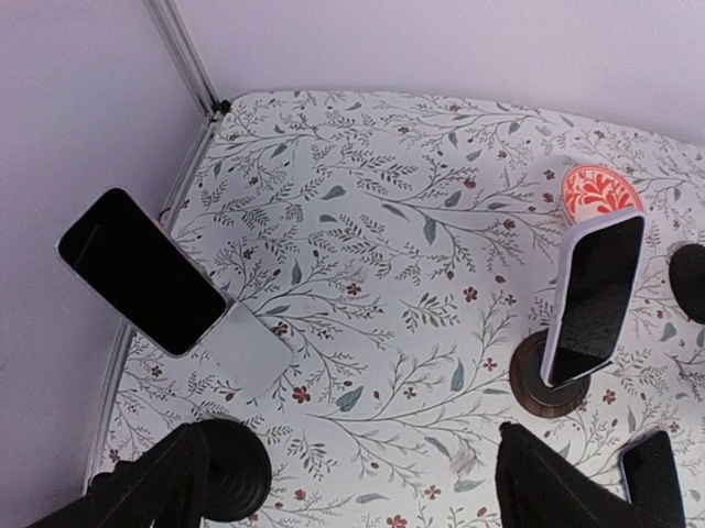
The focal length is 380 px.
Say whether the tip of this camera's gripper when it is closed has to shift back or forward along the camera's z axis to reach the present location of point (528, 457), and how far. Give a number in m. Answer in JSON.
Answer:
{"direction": "back", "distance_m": 0.021}

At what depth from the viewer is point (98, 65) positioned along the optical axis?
0.366 m

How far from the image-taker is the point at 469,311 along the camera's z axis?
1.256 ft

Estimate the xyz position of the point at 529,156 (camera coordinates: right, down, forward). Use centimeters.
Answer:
(24.9, -14.1, 46.6)

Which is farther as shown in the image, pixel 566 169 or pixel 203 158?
pixel 203 158

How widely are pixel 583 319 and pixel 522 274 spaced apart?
0.543ft

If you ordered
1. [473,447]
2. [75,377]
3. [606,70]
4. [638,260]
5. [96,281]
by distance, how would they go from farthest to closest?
[606,70] → [75,377] → [473,447] → [96,281] → [638,260]

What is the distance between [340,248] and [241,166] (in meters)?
0.204

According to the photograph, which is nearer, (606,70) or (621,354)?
(621,354)

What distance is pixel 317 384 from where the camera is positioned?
1.208ft

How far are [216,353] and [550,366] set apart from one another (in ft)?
1.084

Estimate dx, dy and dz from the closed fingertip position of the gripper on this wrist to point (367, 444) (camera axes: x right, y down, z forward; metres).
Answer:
(0.017, 0.129, 0.242)

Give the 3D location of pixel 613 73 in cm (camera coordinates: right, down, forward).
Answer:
(39.7, -28.0, 42.1)

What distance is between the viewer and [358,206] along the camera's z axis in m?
0.459

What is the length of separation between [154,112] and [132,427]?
44.9 cm

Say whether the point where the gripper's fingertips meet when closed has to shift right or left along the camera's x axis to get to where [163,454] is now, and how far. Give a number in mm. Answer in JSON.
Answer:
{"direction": "left", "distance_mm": 44}

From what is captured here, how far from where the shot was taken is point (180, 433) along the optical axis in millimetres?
82

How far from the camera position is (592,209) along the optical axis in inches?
15.82

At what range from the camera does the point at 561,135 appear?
18.82 inches

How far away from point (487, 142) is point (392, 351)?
0.317 m

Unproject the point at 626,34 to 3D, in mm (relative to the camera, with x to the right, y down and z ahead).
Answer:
(388, -315, 361)

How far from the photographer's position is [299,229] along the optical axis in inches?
17.86

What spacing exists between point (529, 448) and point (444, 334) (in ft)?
1.009

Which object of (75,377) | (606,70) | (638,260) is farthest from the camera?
(606,70)

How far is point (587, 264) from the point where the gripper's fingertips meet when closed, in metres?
0.194

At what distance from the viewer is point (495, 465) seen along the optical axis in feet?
1.011

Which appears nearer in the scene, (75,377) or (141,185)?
(75,377)
